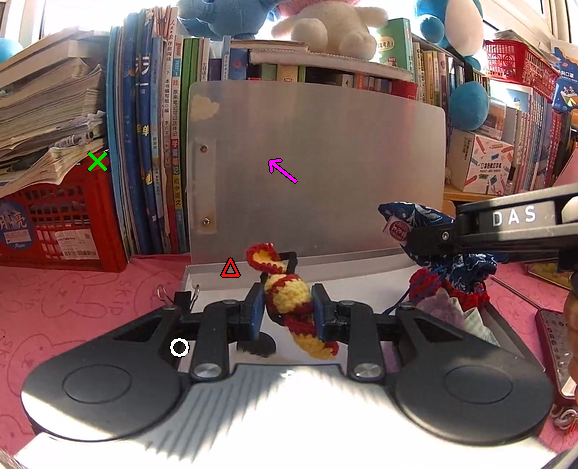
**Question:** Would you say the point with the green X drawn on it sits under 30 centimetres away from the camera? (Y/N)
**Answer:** Y

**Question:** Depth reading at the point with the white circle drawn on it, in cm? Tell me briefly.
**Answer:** 8.2 centimetres, roughly.

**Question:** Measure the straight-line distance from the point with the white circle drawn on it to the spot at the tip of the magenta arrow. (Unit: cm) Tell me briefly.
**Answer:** Approximately 22.5 centimetres.

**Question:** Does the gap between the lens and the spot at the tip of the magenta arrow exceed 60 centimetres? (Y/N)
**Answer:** N

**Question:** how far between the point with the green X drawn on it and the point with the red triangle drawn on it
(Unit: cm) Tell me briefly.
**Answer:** Close to 17.8 centimetres.

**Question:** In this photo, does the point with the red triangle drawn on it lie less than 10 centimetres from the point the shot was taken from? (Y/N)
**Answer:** N

